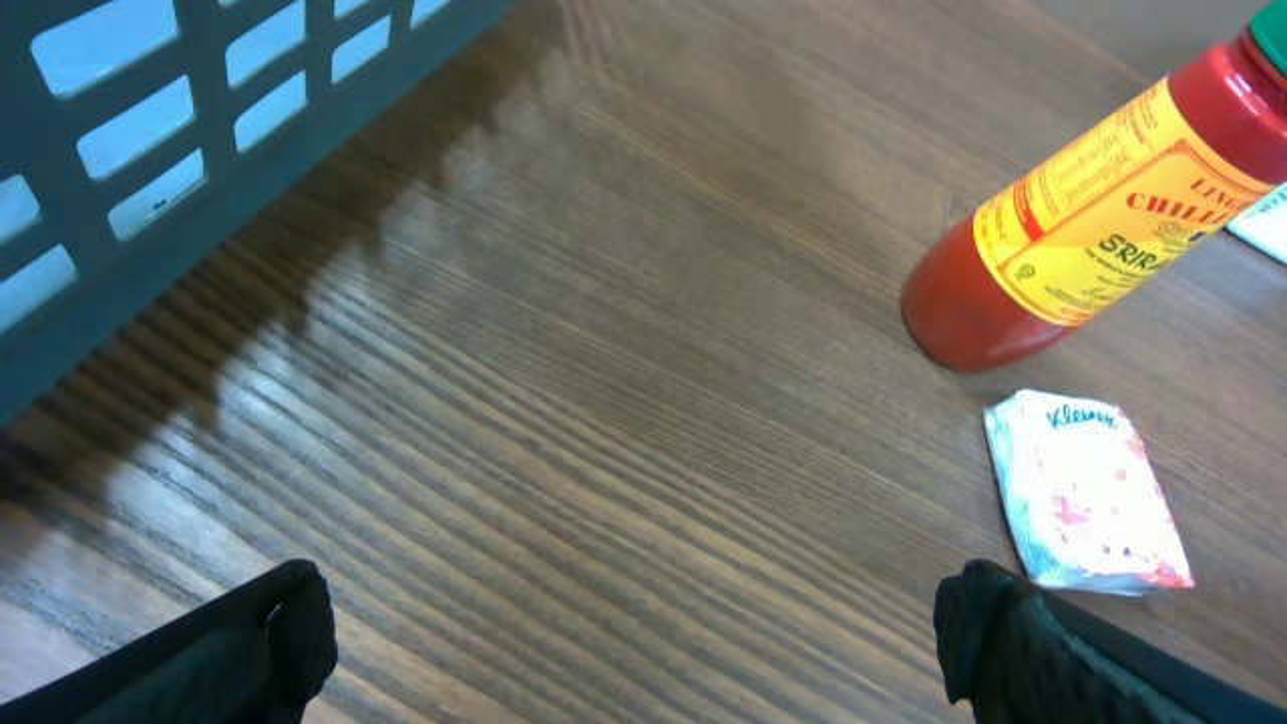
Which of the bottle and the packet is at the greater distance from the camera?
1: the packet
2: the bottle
1: the packet

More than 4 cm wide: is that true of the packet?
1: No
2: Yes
2: Yes

